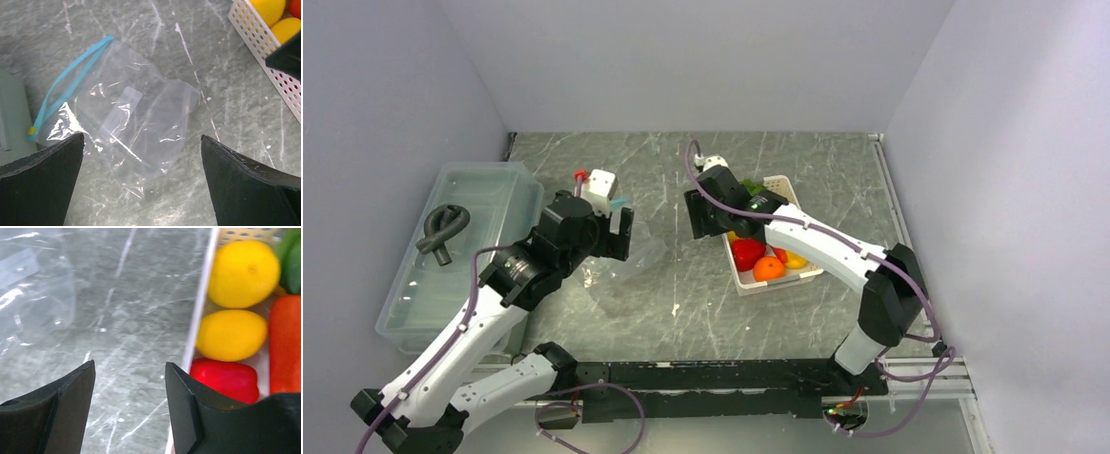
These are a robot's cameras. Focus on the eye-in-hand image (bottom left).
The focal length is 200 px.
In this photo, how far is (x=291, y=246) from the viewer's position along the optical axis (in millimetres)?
212

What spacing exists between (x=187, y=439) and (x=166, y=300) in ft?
0.75

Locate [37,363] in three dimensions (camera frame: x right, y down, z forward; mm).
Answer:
(-180, 35, 312)

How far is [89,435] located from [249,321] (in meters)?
0.29

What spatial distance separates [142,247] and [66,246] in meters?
0.11

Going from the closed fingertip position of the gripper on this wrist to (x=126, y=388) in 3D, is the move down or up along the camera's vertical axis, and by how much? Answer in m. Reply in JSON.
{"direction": "down", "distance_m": 0.054}

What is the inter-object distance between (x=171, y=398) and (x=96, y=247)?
25.2cm

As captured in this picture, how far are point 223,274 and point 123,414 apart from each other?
239mm

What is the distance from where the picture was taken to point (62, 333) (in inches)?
11.98

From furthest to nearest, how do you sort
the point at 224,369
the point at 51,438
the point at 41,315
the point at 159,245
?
1. the point at 41,315
2. the point at 159,245
3. the point at 224,369
4. the point at 51,438

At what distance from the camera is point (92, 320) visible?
30.0 centimetres

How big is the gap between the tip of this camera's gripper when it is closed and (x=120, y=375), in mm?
166

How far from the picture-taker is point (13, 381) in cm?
31.9

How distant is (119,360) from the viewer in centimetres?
30.5

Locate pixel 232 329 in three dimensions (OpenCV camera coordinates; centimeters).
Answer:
(9.0, -1.3, 23.2)

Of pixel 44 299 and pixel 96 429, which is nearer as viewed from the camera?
pixel 44 299

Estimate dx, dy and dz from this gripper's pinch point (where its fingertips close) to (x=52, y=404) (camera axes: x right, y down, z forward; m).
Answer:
(-0.022, 0.006, -0.074)

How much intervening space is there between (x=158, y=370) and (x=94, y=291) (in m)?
0.15

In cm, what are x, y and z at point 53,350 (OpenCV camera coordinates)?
(-15.1, 1.4, 30.8)

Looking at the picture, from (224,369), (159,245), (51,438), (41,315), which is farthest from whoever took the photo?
(41,315)

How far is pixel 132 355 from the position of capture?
303 millimetres

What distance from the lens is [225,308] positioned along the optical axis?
26.4cm

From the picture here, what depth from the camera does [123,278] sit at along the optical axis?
290mm

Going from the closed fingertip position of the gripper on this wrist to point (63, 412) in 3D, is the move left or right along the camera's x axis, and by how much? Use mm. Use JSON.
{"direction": "left", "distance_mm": 22}

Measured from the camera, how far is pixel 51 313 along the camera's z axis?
0.30 m

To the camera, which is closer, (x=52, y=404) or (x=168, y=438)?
(x=52, y=404)
